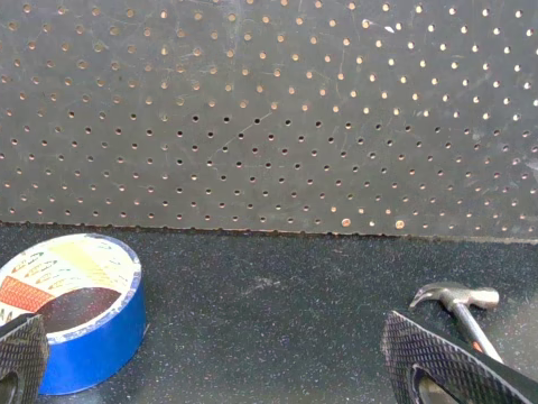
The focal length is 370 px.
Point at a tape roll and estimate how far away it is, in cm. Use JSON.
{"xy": [72, 281], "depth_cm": 27.1}
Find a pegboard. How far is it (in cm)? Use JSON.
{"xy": [286, 116], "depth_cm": 30.2}
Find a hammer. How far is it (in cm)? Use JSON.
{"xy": [453, 293], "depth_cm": 27.2}
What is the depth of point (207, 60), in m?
0.285
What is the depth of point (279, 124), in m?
0.305
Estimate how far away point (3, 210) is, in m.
0.338
